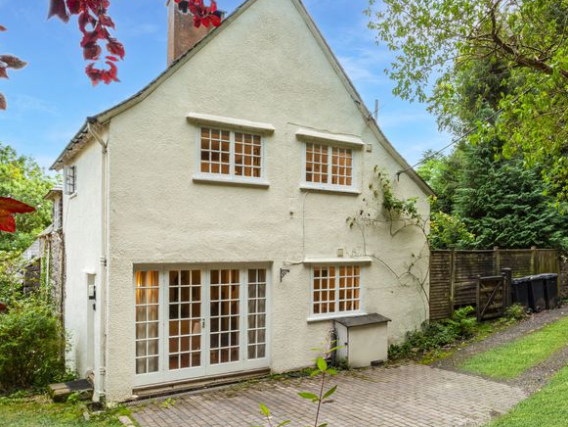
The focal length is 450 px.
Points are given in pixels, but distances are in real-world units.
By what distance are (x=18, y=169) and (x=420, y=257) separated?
102 ft

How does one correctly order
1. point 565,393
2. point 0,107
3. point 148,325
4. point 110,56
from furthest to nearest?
point 148,325 → point 565,393 → point 110,56 → point 0,107

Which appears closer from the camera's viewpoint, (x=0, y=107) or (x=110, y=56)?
(x=0, y=107)

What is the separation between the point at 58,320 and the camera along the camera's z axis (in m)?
10.6

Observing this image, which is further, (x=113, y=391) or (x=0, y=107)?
(x=113, y=391)

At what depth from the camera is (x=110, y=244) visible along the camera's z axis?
8833 millimetres

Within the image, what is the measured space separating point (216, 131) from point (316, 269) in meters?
4.03

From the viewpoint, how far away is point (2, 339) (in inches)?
384

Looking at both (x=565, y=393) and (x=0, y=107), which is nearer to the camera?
(x=0, y=107)

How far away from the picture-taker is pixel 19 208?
1.29m

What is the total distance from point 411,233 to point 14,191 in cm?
2582

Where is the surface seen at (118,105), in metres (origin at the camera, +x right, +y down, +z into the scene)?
(-3.11, -2.05, 8.90)

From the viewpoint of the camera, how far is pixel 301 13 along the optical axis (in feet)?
35.9

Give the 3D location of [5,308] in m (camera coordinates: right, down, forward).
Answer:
(-0.65, 0.22, 1.12)

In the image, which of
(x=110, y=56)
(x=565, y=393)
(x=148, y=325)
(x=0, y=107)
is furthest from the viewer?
(x=148, y=325)

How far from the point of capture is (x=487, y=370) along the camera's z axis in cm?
976

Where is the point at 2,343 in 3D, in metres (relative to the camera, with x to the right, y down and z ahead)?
(-5.68, 2.63, 9.71)

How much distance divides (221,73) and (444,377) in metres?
8.23

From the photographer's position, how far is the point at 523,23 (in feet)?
25.4

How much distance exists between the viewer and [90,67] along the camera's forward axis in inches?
94.5

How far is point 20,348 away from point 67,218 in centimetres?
351

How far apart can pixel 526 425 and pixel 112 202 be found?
26.4 feet

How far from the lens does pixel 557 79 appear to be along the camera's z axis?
5.97m
